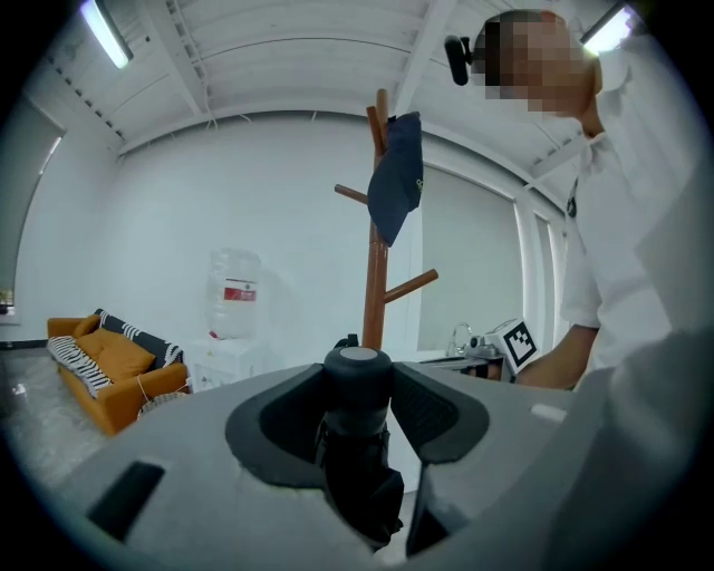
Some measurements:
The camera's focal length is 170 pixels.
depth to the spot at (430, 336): 1198mm
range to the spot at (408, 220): 1172mm
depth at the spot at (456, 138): 1190mm
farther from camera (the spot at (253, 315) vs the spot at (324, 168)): The spot at (324, 168)
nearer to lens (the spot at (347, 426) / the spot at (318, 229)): The spot at (347, 426)
